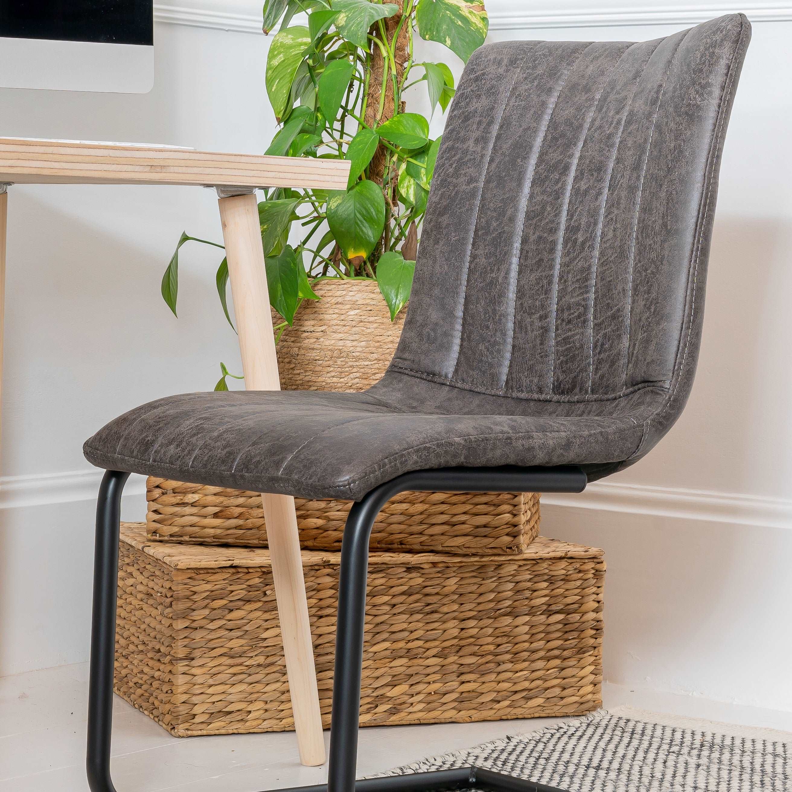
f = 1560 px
**Guess how far the spot at pixel (76, 539) is from the lens.**
Approximately 2.49 metres.

**Would the chair seat cushion be farther from the viewpoint than the wicker storage basket near (409, 634)?**
Nope

**camera to the tapered wooden desk leg near (274, 504) distance pls**
1.92 metres from the camera.

**Less than 3 metres from the camera: is that where the chair backrest is?**
Yep

**Okay, the spot at pixel (685, 171) versus the spot at pixel (55, 445): which one's closer to the camera?**
The spot at pixel (685, 171), by the look of it.

**Distance of the chair seat cushion near (337, 442) relative to the chair backrest near (575, 217)?**
Roughly 0.52 metres.

**Estimate the real-world distance between the tapered wooden desk leg near (274, 504) and the wicker storage basket near (409, 634).**
Close to 0.35 metres.

**How far away from the viewer does the spot at pixel (599, 510) sit?**
It's about 2.51 metres away.

